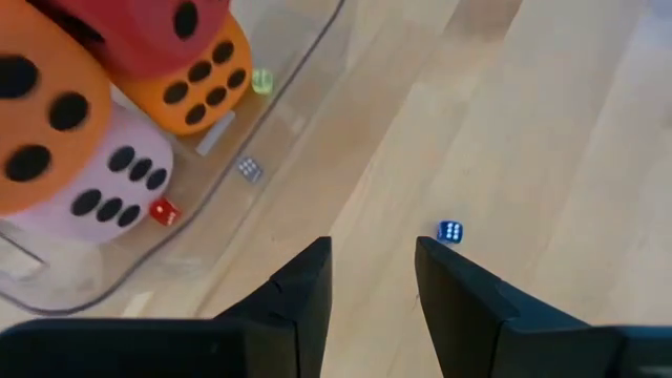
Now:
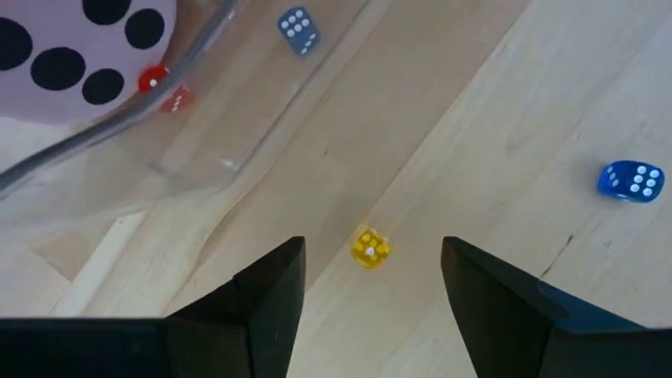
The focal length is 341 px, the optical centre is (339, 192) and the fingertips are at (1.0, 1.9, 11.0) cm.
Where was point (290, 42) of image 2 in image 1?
[245, 177]
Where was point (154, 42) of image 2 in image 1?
[160, 184]
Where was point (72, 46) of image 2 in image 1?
[119, 195]
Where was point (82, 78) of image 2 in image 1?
[118, 212]
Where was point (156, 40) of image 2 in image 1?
[161, 183]
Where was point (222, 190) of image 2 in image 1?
[206, 272]
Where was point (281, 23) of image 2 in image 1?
[239, 167]
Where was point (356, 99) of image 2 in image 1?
[289, 205]
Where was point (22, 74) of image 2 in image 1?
[94, 214]
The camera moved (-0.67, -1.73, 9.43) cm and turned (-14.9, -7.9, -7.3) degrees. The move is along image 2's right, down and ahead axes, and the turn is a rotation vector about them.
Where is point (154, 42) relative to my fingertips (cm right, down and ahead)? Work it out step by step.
In image 1: (160, 184)
Lens distortion: small
Without the rotation = (160, 184) rotated by (14.9, 7.9, 7.3) degrees = (217, 76)
Shift in x = 217 - 154 = 63 px
Pixels from centre = 217 - 339 = -122 px
Depth = (focal length · move right - pixels from centre · move ahead) / shift = (341 · (-0.67) - (-122) · 9.43) / 63 = (-228.47 - (-1150.46)) / 63 = 921.99 / 63 = 14.6 cm
Right of the camera = (x - centre x) · depth / focal length = (154 - 339) · 14.6 / 341 = -7.9 cm
Down from the camera = (y - centre y) · depth / focal length = (42 - 192) · 14.6 / 341 = -6.4 cm
Offset = (right, down, depth) - fingertips = (-7.9, -6.4, 14.6) - (1.0, 1.9, 11.0) = (-8.9, -8.3, 3.6) cm
Would the fingertips close on that exact spot? no
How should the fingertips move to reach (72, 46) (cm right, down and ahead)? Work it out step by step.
In image 1: (119, 195)
Lens distortion: small
Without the rotation = (119, 195) rotated by (14.9, 7.9, 7.3) degrees = (180, 83)
Shift in x = 180 - 72 = 108 px
Pixels from centre = 180 - 339 = -159 px
Depth = (focal length · move right - pixels from centre · move ahead) / shift = (341 · (-0.67) - (-159) · 9.43) / 108 = (-228.47 - (-1499.37)) / 108 = 1270.9 / 108 = 11.8 cm
Right of the camera = (x - centre x) · depth / focal length = (72 - 339) · 11.8 / 341 = -9.2 cm
Down from the camera = (y - centre y) · depth / focal length = (46 - 192) · 11.8 / 341 = -5.1 cm
Offset = (right, down, depth) - fingertips = (-9.2, -5.1, 11.8) - (1.0, 1.9, 11.0) = (-10.2, -7.0, 0.8) cm
Would the fingertips close on that exact spot? no
